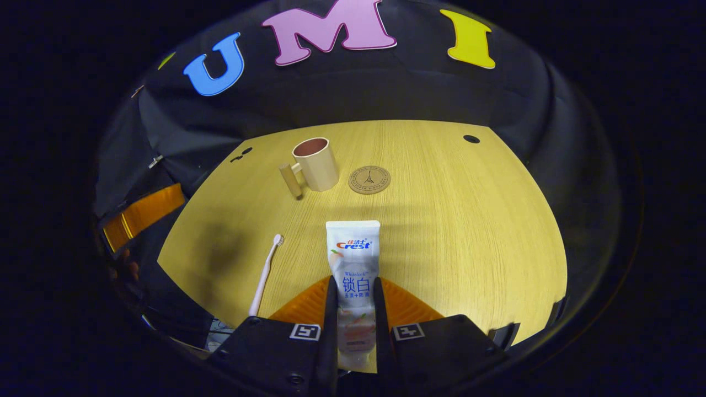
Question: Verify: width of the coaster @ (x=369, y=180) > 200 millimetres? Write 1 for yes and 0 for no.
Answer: 0

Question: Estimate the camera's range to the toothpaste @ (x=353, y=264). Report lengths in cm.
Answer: 13.2 centimetres.

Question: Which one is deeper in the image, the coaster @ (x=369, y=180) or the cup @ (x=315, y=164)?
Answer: The coaster.

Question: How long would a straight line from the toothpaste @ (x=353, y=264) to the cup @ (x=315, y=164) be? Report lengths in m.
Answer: 0.258 metres.

